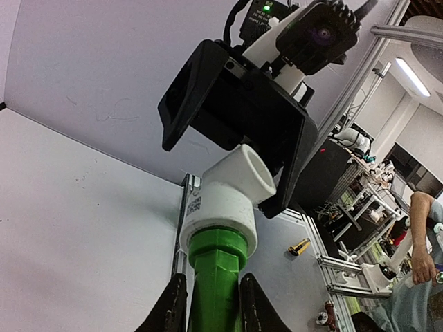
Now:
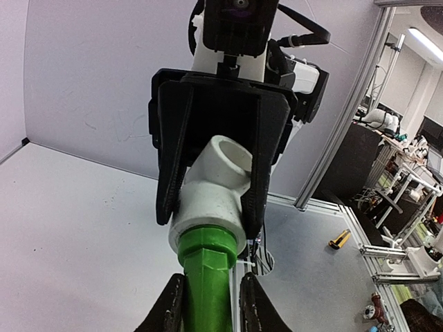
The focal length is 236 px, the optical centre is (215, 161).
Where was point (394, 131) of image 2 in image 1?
[364, 151]
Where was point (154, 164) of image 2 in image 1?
[130, 149]
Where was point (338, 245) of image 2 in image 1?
[297, 251]
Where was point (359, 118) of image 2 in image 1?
[332, 134]
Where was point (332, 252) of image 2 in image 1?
[291, 257]
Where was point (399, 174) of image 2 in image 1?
[362, 193]
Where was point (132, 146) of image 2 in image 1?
[110, 128]
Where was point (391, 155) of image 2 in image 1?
[357, 175]
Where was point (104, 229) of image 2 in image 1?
[73, 208]
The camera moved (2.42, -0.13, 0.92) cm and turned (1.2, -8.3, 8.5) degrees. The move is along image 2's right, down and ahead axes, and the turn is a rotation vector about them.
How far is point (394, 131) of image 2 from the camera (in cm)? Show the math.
Same point in image 1: (364, 151)
Lens distortion: too large to triangulate
Estimated depth ≈ 152.0 cm
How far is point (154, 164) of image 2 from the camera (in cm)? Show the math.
Same point in image 1: (130, 149)
Lens distortion: too large to triangulate
Estimated depth ≈ 73.3 cm
